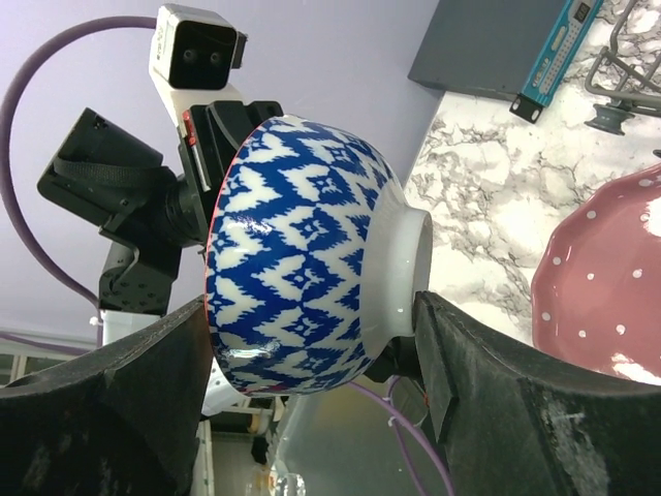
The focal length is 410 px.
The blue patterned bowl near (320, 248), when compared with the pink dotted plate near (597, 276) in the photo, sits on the left.
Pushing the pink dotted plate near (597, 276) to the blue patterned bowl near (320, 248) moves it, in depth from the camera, closer
